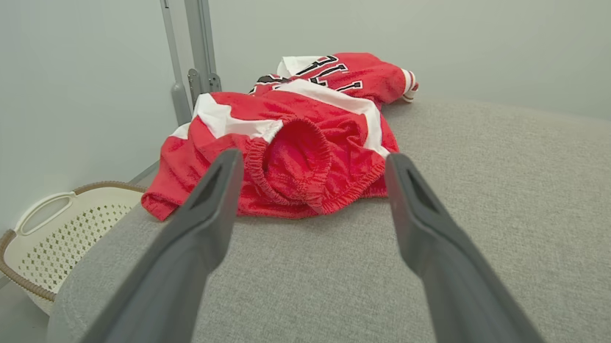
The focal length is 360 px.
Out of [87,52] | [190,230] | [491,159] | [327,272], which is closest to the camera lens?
[190,230]

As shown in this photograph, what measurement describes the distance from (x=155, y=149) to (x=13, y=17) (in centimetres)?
39.5

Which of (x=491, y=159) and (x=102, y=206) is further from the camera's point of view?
(x=102, y=206)

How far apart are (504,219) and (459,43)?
1.615 feet

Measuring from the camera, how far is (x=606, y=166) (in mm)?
340

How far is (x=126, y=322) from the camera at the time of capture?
62 mm

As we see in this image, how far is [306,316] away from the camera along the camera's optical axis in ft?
0.736

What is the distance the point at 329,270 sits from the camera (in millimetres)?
249

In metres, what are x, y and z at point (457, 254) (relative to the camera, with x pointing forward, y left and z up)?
(0.076, -0.032, -0.017)

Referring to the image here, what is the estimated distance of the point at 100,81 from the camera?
655 millimetres

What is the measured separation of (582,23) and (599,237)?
0.532 meters

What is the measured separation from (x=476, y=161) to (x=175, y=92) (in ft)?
2.315

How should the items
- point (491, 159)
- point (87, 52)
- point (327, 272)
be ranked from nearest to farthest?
point (327, 272) < point (491, 159) < point (87, 52)

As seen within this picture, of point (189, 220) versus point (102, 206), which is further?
point (102, 206)

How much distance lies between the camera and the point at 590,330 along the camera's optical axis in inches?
8.33

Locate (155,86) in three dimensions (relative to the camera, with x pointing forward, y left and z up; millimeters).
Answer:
(783, 334, 190)

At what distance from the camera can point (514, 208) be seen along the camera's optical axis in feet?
0.961

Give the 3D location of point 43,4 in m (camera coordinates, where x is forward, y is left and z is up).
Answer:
(0.527, 0.412, 0.262)

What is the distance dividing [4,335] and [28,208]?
7.69 inches

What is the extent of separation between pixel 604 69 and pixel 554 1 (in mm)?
167

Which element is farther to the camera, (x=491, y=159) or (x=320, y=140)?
(x=491, y=159)

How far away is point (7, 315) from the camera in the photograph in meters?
0.557

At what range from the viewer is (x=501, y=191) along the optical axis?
310 mm
